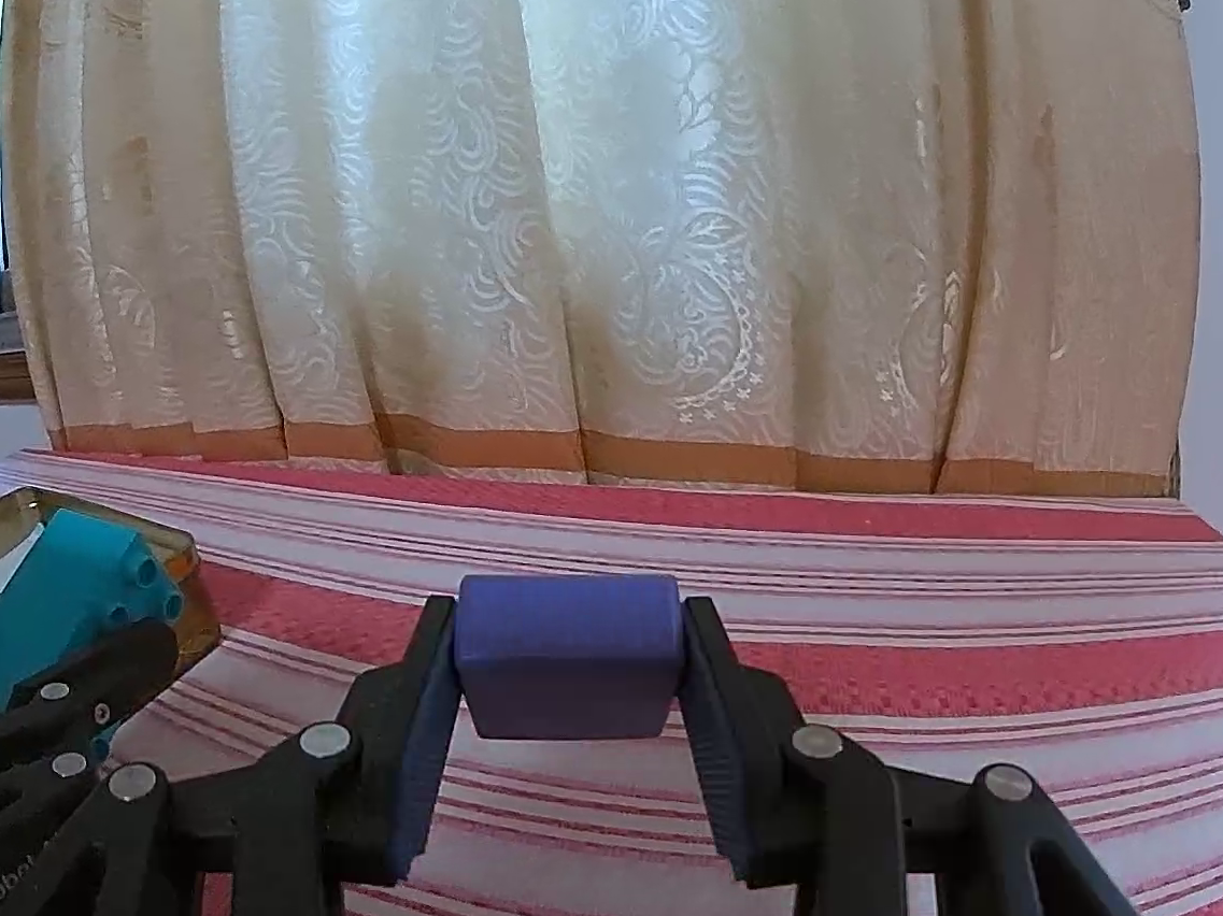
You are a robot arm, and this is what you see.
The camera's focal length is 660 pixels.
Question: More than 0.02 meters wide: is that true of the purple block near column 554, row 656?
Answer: yep

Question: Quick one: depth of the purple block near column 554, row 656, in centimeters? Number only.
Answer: 10.4

